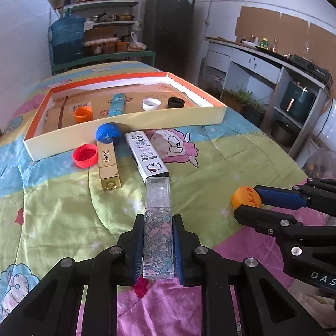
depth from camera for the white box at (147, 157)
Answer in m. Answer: ~0.167 meters
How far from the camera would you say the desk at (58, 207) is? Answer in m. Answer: ~0.129 meters
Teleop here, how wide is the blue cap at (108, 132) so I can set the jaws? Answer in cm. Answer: ~2.9 centimeters
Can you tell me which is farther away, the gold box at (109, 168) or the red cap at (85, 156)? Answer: The red cap
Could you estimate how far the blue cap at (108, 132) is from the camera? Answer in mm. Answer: ~172 millimeters
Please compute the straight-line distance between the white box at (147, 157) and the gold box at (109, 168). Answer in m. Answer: ~0.042 meters
